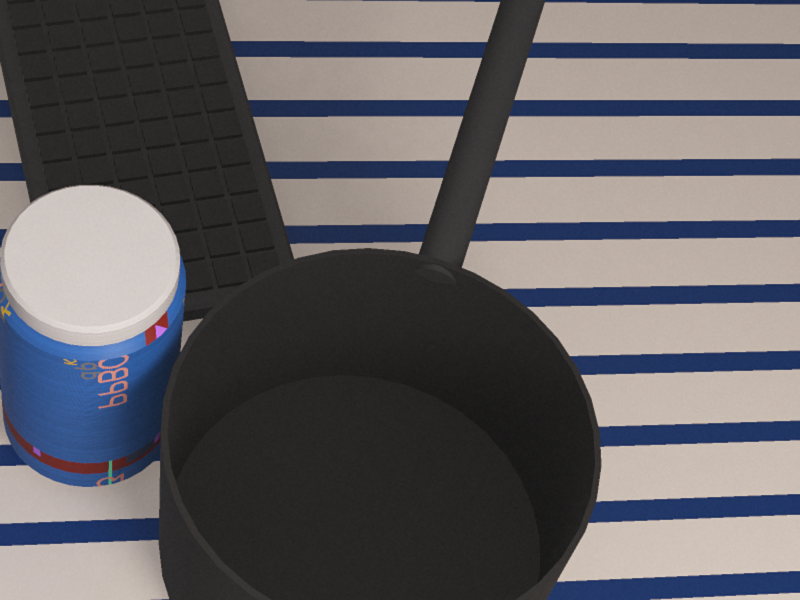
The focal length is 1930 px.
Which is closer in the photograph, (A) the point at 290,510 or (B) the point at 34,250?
(B) the point at 34,250

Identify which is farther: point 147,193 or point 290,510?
point 147,193

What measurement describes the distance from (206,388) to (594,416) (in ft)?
0.627

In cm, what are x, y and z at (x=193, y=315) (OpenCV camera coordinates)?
(-10.9, 0.8, 101.7)

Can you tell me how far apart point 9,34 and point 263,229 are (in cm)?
19.1

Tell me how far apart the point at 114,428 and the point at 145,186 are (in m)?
0.180

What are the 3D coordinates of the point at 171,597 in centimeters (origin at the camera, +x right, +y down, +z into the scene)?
(-11.0, 14.3, 92.7)

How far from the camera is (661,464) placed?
1015 millimetres

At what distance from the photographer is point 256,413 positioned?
993mm

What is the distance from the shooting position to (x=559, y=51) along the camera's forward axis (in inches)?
45.60

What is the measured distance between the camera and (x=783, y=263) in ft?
3.598

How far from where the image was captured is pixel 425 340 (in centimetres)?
97.7

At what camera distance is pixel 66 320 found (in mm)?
839

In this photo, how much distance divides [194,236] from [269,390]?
96 mm

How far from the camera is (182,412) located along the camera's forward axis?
91.8 centimetres

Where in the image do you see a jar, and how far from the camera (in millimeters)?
[88,332], 840 millimeters

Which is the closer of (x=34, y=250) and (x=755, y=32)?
(x=34, y=250)

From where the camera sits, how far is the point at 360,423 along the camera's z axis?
99.9 cm
